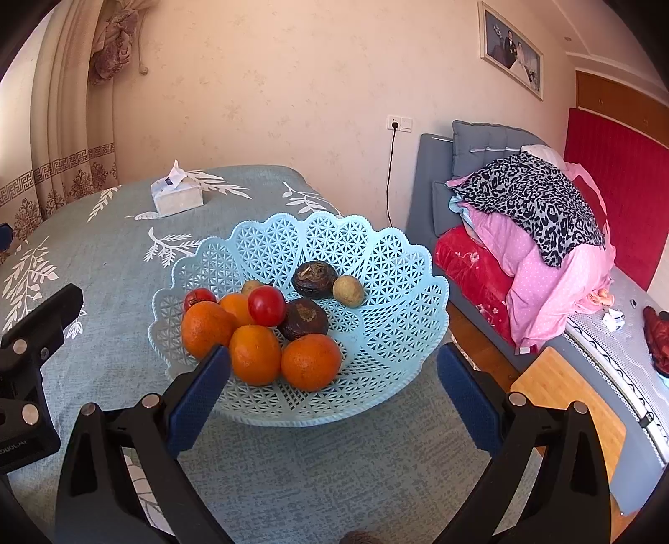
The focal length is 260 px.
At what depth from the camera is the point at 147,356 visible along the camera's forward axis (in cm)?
16.9

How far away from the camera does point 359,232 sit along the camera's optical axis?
0.255 meters

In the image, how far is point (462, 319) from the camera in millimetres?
1292

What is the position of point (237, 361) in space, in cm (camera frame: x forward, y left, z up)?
(14.6, 5.9, -5.4)

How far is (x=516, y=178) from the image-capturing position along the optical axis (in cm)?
108.5

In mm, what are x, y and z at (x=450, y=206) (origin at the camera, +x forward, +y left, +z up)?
(1334, -684, 391)

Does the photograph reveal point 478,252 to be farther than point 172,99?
Yes

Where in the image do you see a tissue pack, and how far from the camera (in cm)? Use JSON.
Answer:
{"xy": [178, 196], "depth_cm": 39.4}

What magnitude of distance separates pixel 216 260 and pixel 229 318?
8.9cm

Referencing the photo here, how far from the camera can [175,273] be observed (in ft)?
0.621

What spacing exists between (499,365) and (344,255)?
1.206 metres

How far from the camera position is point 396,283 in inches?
8.61

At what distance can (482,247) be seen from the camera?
1.177m

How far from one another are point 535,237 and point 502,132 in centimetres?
98.5

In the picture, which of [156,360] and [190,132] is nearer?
[156,360]

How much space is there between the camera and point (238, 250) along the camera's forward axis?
0.247 m

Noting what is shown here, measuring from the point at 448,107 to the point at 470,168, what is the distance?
0.461 m

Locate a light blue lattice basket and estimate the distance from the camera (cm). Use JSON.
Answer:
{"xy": [388, 267], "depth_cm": 23.2}
